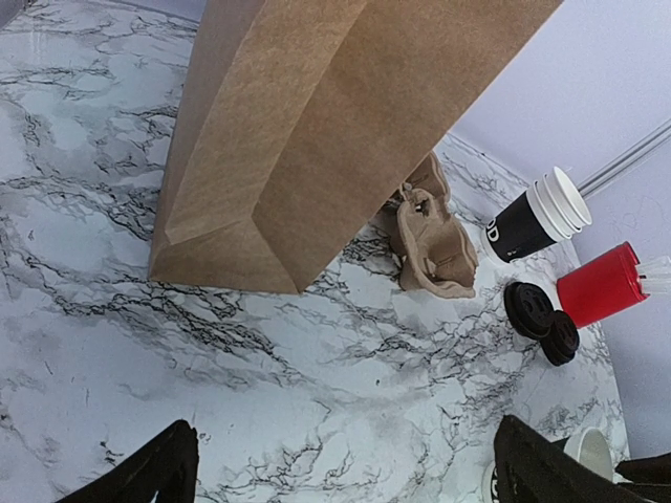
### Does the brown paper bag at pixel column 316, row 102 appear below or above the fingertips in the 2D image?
above

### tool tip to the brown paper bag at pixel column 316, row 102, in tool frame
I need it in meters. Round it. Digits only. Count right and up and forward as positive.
[-0.01, 0.09, 0.11]

